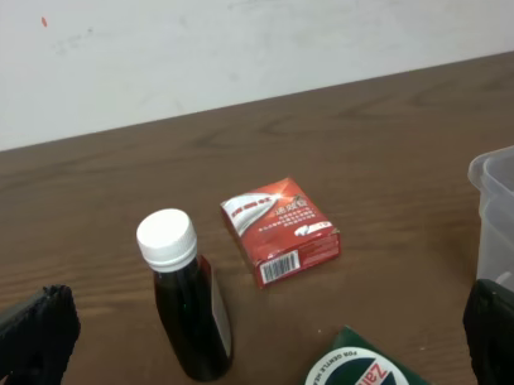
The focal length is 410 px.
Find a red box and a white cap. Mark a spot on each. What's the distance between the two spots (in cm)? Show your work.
Red box: pixel (284, 232), depth ~ 31.7 cm
White cap: pixel (166, 234), depth ~ 22.0 cm
Gap in the image plane ~ 7.1 cm
Depth gap = 31.7 - 22.0 = 9.7 cm
Distance = sqrt(gap in the image plane**2 + depth gap**2) = sqrt(7.1**2 + 9.7**2) = 12.0 cm
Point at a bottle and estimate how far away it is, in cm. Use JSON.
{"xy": [191, 309], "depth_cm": 23.1}
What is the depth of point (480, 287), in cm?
8.9
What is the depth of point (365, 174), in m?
0.42
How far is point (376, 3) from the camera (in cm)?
56.6
